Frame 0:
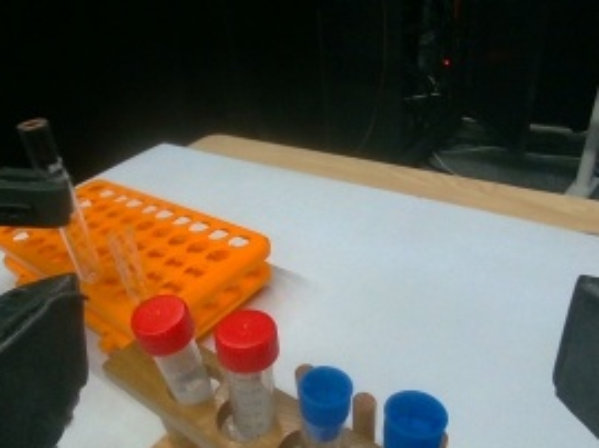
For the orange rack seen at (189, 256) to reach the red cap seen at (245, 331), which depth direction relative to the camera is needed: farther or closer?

closer

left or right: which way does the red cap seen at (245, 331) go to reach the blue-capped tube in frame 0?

right

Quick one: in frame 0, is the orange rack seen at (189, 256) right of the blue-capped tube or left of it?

left

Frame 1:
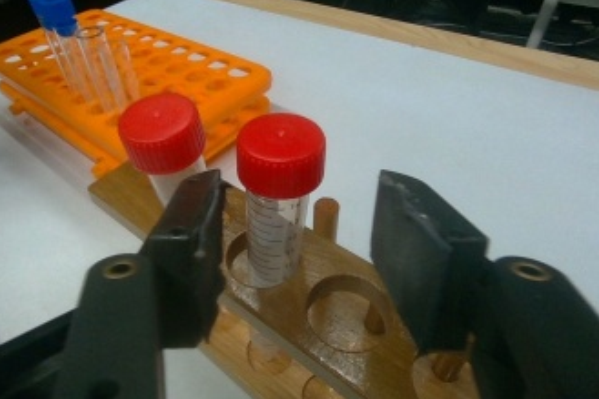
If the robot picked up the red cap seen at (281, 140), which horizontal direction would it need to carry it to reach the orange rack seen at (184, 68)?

left

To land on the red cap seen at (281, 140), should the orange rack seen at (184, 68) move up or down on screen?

down

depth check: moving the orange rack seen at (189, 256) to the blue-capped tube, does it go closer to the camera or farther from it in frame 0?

closer

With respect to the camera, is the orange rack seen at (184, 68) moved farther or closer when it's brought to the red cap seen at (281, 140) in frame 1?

closer

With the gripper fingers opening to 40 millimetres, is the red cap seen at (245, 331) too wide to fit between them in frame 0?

nope

